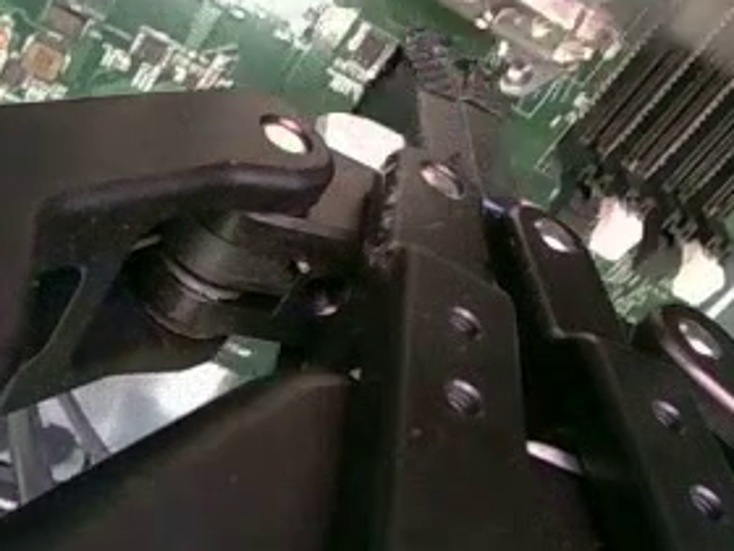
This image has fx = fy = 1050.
(1) Find the distance between the surface at x=349, y=531 and the surface at x=300, y=40. Use inches. Format: JSON
Solution: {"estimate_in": 5.2}
(2) The surface at x=140, y=11 and the surface at x=449, y=132: which one is nearer to the camera? Format: JSON
Solution: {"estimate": "surface at x=449, y=132"}
(3) Estimate the distance between the camera and the surface at x=412, y=74. Use inches. Format: JSON
Solution: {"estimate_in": 6.1}
(4) What's the depth of the surface at x=300, y=40 in this frame in inches? Format: JSON
Solution: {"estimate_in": 7.4}
